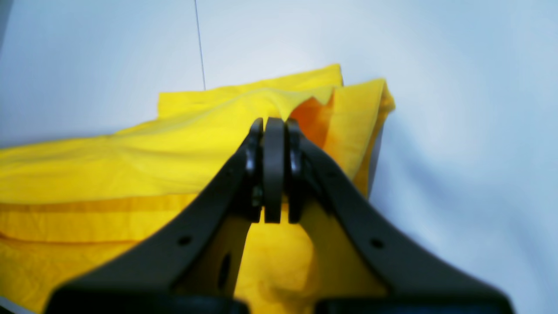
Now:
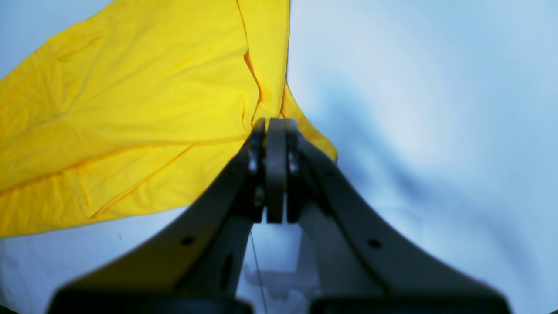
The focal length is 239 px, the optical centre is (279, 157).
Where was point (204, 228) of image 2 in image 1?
on the gripper
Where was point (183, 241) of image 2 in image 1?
on the gripper
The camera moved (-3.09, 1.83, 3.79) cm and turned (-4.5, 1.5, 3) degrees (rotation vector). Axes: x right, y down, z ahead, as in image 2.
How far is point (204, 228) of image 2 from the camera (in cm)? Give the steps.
Match in image 1: it moves with the camera, so can't triangulate
Estimated depth ≈ 6.1 cm
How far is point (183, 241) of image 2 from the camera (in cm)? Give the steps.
Match in image 1: it moves with the camera, so can't triangulate
Estimated depth ≈ 5.8 cm
